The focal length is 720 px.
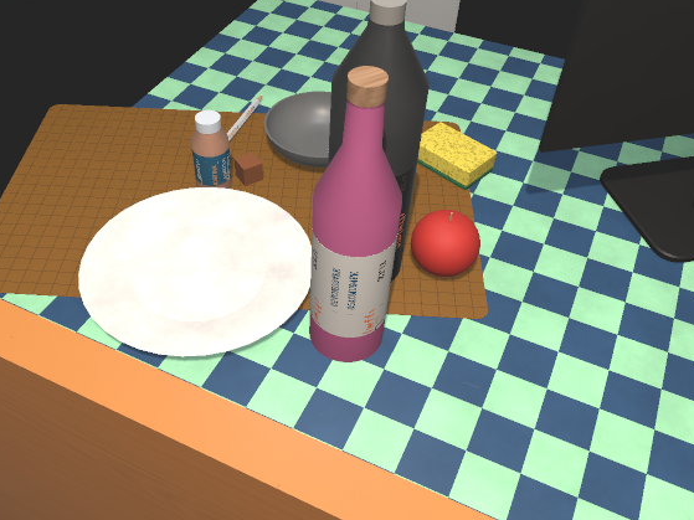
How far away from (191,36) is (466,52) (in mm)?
1521

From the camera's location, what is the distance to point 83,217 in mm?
845

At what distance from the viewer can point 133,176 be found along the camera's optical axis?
2.963 feet

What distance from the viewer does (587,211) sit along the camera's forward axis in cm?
90.2

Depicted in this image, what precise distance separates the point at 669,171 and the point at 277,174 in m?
0.503

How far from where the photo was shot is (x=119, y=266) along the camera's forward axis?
78.2 centimetres

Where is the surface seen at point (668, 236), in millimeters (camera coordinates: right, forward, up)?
(374, 863, 27)

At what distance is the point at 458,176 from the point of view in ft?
2.990

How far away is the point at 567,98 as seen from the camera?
0.734 m

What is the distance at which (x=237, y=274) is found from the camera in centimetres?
78.9

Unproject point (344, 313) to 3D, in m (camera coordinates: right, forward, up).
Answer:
(-0.003, 0.666, -0.049)

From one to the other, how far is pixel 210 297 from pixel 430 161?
0.347m

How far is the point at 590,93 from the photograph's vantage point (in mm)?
736

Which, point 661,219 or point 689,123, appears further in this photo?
point 661,219

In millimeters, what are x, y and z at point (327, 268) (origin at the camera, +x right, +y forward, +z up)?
(-18, 635, -8)

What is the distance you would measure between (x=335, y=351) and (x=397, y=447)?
11.1 cm

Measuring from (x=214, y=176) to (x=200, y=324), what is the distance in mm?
213

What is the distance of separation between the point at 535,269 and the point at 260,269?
1.019 feet

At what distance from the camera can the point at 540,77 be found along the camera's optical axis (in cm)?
111.6
